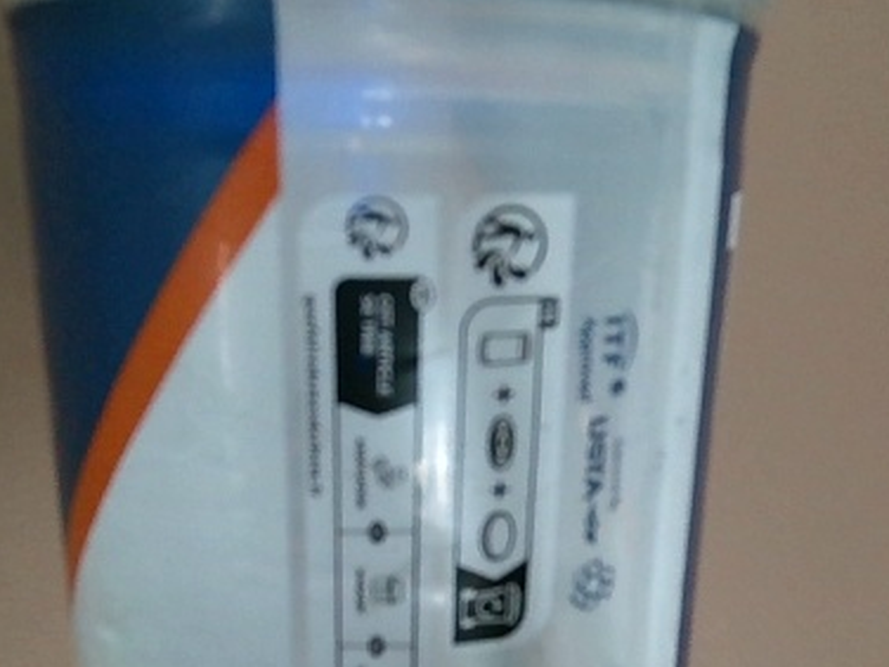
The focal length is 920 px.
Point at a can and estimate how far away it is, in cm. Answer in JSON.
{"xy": [384, 150], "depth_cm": 7.4}
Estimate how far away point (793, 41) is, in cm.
29.3
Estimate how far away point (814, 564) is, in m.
0.312
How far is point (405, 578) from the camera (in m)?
0.083
